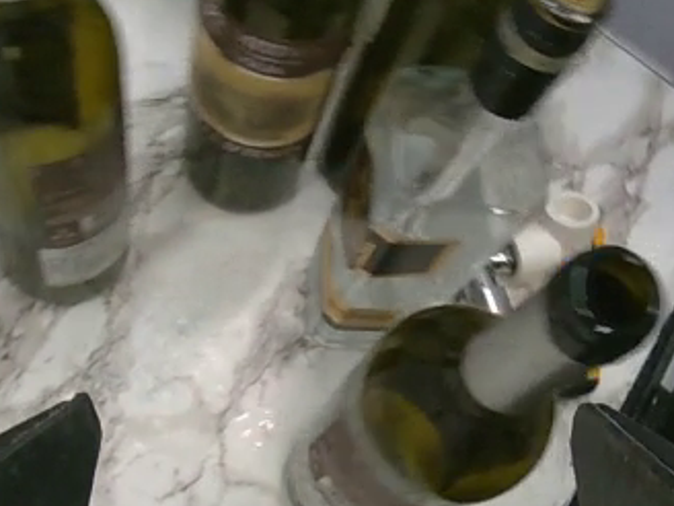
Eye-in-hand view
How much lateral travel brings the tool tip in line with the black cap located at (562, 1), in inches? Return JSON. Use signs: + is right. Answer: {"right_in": 2.6}
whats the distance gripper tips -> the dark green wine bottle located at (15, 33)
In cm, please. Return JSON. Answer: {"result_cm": 19.9}
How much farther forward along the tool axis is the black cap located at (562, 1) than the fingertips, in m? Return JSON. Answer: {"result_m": 0.149}
